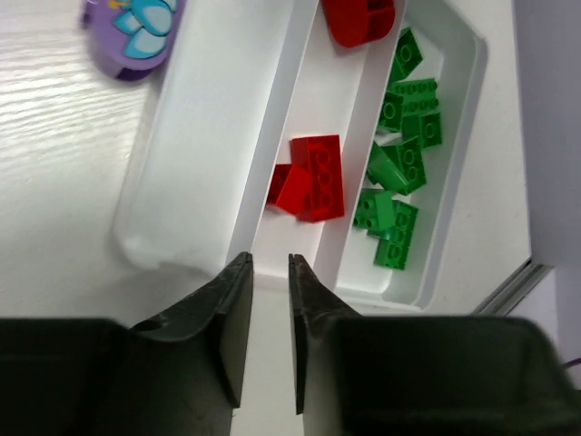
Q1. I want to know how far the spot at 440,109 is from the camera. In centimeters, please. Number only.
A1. 35.5

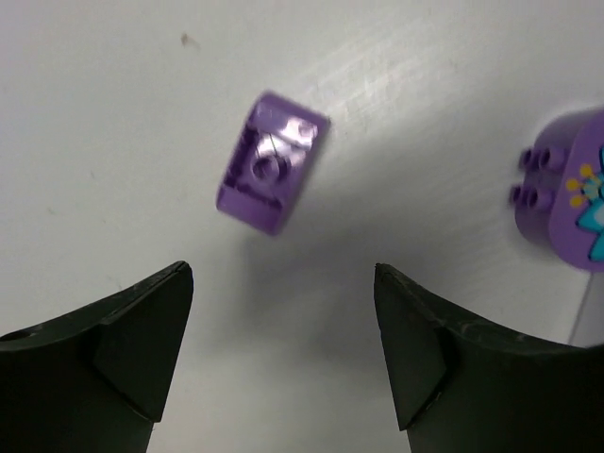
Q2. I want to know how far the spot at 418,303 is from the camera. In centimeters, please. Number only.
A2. 9.9

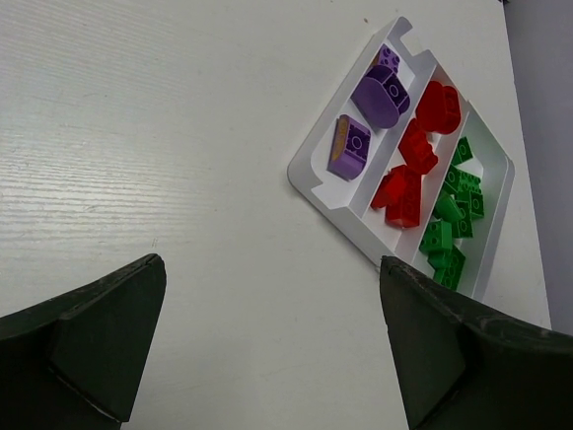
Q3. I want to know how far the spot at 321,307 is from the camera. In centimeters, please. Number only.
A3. 36.7

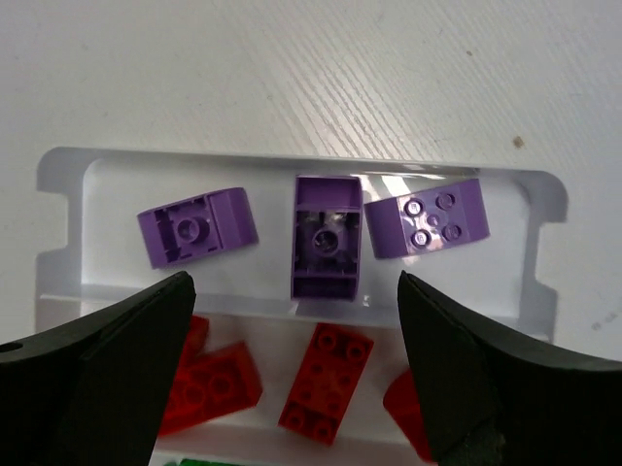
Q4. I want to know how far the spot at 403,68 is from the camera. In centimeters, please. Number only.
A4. 20.9

